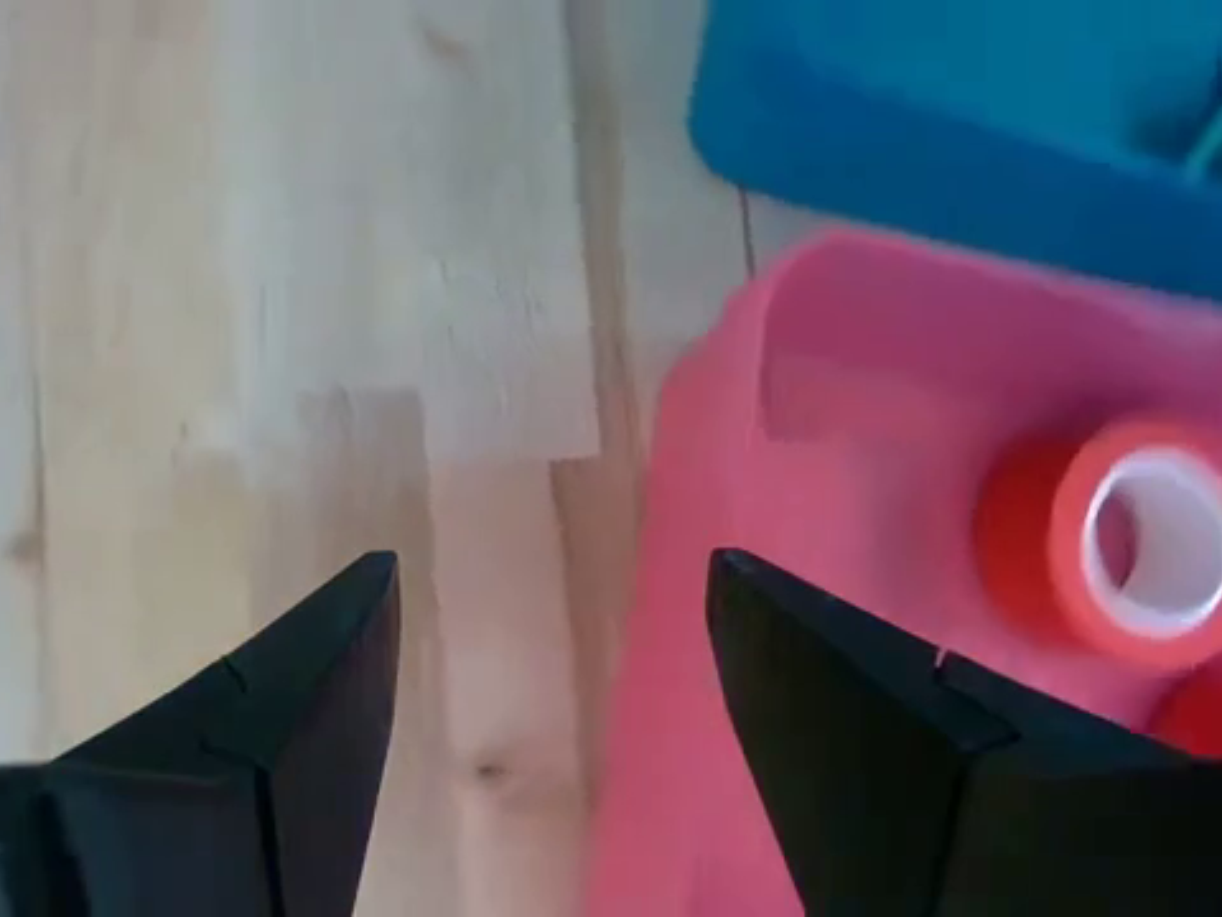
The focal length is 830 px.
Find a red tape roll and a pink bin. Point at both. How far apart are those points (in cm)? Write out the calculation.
Red tape roll: at (1157, 620), depth ≈ 19.8 cm
Pink bin: at (897, 352), depth ≈ 20.6 cm
Offset in the image plane ≈ 8.9 cm
Depth offset = 20.6 - 19.8 = 0.8 cm
Distance = √(offset in the image plane² + depth offset²) = √(8.9² + 0.8²) = 8.9 cm
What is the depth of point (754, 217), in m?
0.218
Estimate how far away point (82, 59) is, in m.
0.195
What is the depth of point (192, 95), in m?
0.198
